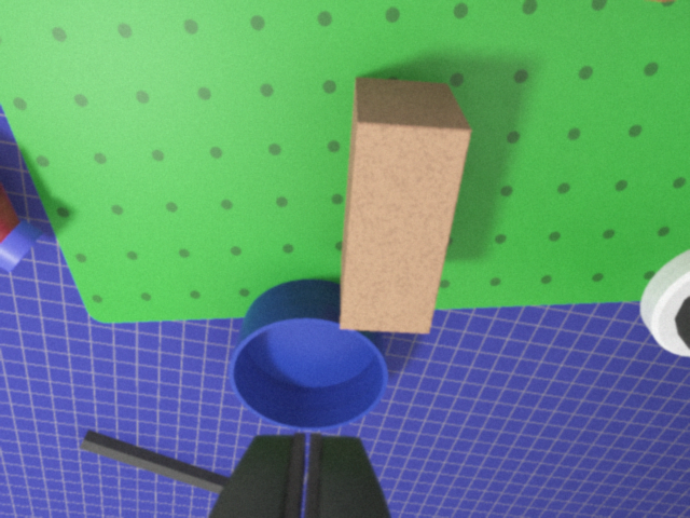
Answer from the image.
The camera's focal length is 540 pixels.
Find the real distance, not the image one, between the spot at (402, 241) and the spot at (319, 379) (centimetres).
Approx. 18.7 cm.
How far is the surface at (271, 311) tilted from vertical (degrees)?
Approx. 2 degrees.
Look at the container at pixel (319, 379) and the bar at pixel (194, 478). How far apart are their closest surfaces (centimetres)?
Approx. 14.3 cm.
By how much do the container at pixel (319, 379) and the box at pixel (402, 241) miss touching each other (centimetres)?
Approx. 1.8 cm.
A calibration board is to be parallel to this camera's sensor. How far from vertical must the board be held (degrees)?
Approx. 56 degrees.
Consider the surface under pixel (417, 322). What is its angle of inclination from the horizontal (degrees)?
Approx. 0 degrees.
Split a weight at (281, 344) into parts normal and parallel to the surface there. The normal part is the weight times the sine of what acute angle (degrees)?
Approx. 90 degrees.
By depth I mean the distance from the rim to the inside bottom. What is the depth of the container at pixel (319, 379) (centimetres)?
Approx. 3.8 cm.
